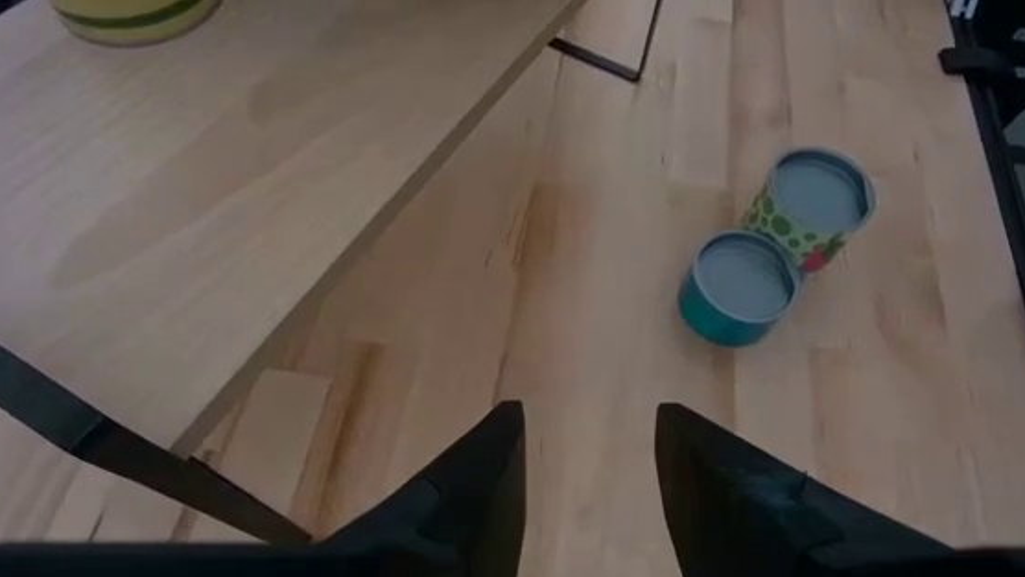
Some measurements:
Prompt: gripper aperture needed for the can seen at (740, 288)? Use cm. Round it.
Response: Roughly 7 cm.

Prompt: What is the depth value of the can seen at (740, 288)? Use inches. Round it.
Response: Close to 14 in.

